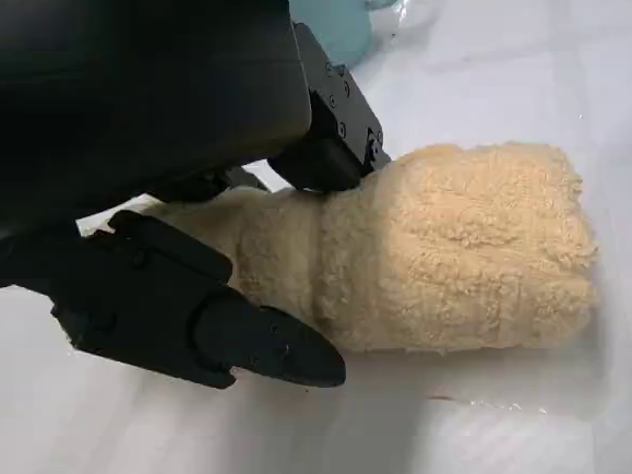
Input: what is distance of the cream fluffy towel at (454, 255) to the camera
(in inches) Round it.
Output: approximately 4 inches
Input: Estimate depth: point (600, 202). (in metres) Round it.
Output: approximately 0.16 metres
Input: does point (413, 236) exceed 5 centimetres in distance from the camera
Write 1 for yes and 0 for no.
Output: 1
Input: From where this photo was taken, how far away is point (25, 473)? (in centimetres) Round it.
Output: approximately 19 centimetres
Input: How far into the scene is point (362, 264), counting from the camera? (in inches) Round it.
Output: approximately 5 inches
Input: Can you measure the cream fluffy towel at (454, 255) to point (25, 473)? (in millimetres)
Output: approximately 209 millimetres
